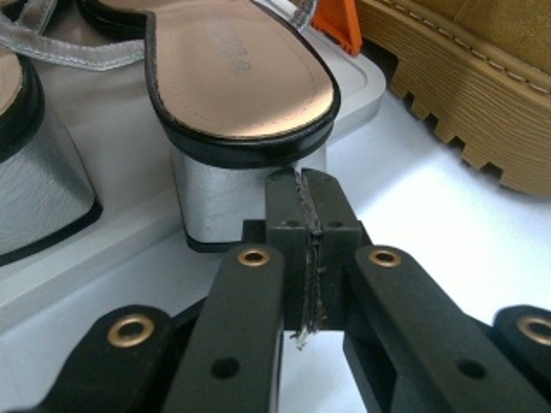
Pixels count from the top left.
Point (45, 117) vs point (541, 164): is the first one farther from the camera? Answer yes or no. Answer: no
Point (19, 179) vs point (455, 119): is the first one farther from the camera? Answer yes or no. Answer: no
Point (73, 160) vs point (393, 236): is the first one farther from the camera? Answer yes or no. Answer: no
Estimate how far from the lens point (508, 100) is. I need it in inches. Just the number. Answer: 5.8
